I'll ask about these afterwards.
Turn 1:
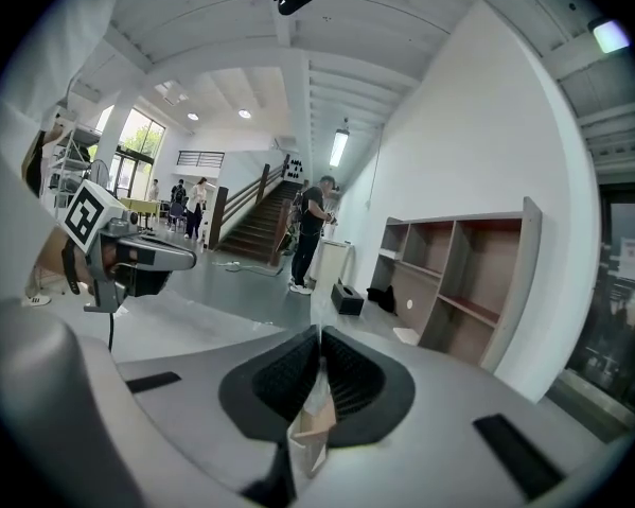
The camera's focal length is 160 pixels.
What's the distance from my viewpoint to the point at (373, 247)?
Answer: 161 cm
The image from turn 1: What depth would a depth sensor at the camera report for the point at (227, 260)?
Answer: 264 cm
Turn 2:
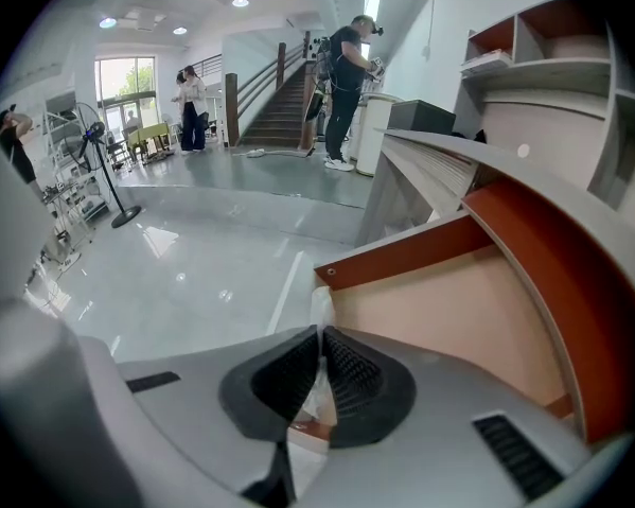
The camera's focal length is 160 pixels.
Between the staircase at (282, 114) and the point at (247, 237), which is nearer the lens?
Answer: the point at (247, 237)
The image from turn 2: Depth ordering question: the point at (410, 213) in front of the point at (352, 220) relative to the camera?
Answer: yep
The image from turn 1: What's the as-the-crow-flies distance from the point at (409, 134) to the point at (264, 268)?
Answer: 275 cm
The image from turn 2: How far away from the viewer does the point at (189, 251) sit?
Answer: 95 cm
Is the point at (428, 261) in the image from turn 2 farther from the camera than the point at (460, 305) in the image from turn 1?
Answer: nope
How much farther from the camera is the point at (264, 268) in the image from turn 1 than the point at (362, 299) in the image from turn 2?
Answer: 253 cm
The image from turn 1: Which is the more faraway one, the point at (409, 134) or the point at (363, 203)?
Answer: the point at (363, 203)
